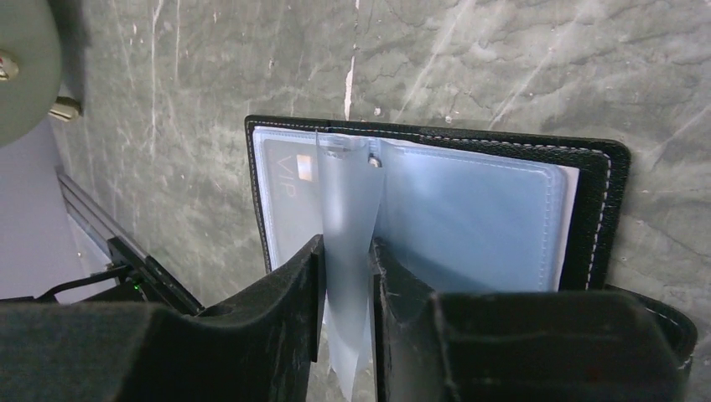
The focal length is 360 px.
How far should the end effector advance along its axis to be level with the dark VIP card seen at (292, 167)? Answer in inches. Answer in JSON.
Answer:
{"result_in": 1.4}
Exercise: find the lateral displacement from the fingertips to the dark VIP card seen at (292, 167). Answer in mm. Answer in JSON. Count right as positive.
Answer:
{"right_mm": -26}
